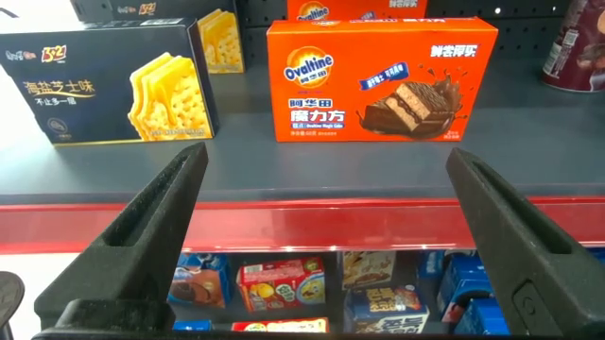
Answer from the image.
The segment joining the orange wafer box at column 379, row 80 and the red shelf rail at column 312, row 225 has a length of 131 millimeters.
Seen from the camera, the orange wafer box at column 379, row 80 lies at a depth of 255 millimeters.
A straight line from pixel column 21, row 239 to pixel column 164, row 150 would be 131 millimeters long.
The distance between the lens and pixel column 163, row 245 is 87 millimeters.
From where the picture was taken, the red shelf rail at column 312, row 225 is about 237 millimeters away.
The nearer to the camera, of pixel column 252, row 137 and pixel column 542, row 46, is pixel column 252, row 137.
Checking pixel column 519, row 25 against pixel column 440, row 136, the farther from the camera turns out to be pixel column 519, row 25.
